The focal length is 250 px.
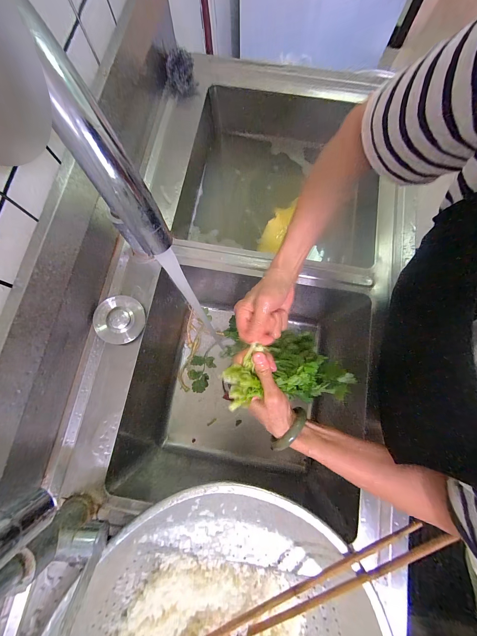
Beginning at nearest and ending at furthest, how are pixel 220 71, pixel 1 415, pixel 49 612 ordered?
pixel 1 415 < pixel 49 612 < pixel 220 71

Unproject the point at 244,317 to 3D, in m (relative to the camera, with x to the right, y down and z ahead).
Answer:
(0.008, 0.000, 0.335)

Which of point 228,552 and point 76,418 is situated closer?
point 228,552

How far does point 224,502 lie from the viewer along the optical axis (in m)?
0.358

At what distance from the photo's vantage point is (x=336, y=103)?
586mm

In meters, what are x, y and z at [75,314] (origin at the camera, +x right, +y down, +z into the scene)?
(-0.261, -0.006, 0.394)

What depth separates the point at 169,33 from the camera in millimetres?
509

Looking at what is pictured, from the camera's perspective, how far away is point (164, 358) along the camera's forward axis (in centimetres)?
67.9

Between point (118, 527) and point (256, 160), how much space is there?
0.831 meters

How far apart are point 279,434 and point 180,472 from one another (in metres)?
0.315

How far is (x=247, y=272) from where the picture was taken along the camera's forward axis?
46.7cm

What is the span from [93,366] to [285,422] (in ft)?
1.098

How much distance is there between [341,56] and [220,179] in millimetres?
1080

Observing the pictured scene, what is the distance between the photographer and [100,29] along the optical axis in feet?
1.406

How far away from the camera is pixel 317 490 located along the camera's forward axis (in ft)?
1.658

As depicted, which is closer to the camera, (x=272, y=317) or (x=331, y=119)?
(x=272, y=317)

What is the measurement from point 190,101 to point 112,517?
84.7 cm

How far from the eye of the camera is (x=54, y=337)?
0.358m

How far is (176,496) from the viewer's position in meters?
0.347

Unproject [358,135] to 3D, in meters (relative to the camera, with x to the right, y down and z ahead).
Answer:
(0.153, -0.232, 0.314)

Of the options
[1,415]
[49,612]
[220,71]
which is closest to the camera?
[1,415]

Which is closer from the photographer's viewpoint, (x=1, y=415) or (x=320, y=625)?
(x=1, y=415)

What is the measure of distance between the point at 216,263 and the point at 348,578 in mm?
498
